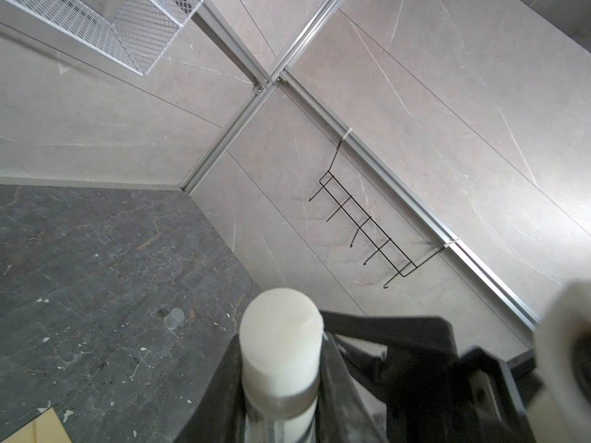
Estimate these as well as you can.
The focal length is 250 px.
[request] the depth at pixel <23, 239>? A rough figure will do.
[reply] around 351 mm
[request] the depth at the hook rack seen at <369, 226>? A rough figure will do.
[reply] around 711 mm
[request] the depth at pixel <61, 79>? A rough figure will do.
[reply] around 361 mm
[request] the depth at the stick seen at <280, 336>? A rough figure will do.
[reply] around 64 mm
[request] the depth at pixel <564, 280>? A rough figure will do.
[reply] around 608 mm
